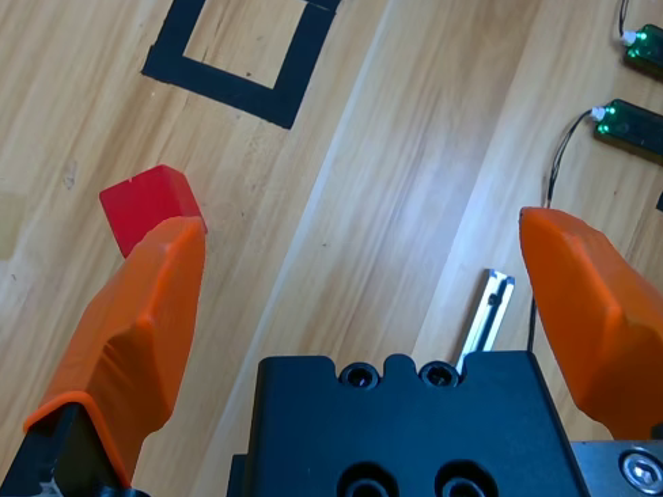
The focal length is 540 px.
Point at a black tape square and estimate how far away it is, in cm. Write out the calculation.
Location: (275, 103)
Edges: (173, 3), (316, 57)
Size in the image = sqrt((316 - 173)^2 + (57 - 3)^2) = 153 px
True size: about 10.0 cm
Depth = focal length * true size / size in the image = 540 * 10.0 / 153 = 35.3 cm
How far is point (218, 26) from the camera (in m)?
0.342
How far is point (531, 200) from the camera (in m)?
0.327
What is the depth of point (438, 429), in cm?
7.2
